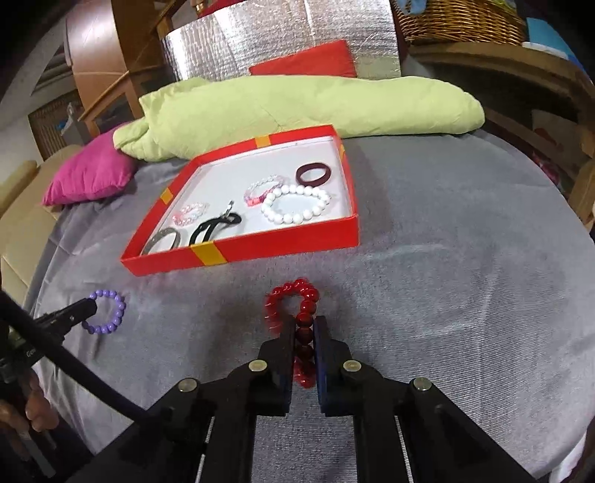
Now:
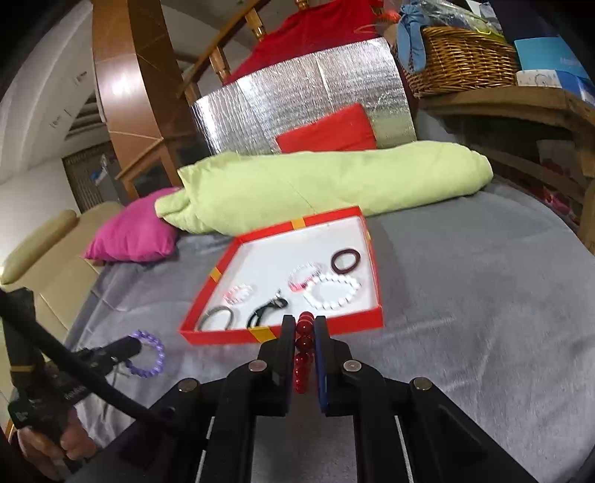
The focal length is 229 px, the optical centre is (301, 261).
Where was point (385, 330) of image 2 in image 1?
[361, 249]
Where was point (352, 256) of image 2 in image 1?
[322, 171]
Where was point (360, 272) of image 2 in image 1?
[331, 186]
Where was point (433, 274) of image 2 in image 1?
[418, 197]
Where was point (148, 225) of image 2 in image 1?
[105, 158]
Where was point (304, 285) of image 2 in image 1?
[262, 198]
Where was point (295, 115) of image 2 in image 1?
[272, 47]
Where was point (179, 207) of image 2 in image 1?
[137, 135]
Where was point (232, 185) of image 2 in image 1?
[194, 105]
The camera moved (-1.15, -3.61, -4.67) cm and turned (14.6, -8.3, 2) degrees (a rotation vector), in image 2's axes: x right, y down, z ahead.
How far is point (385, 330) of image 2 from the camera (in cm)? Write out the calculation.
Same point in image 1: (361, 249)
Lens distortion: too large to triangulate
Depth by eye ≈ 21.2 cm
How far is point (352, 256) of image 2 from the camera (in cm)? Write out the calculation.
Same point in image 1: (322, 171)
Lens distortion: too large to triangulate
Depth by eye ≈ 33.0 cm
